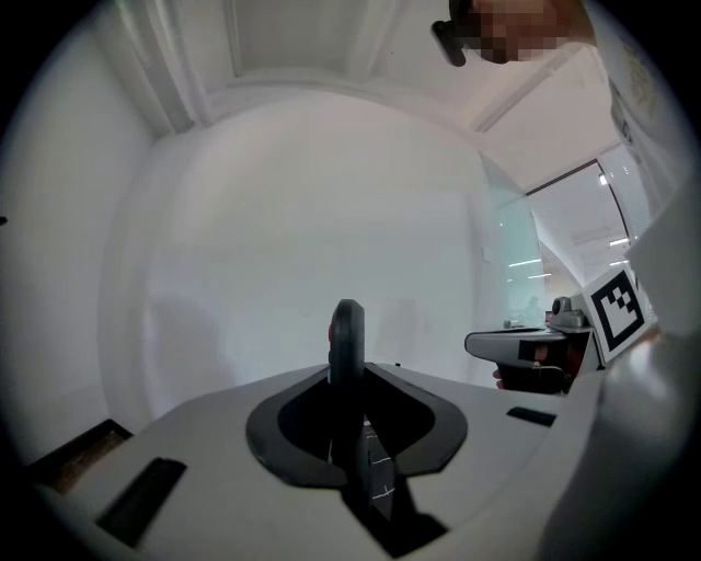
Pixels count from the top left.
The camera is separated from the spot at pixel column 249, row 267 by 580 mm.
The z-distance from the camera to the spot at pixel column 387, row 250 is 714 mm.
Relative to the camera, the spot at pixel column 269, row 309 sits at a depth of 584 mm.
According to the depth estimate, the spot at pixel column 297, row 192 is 650 mm from the camera.
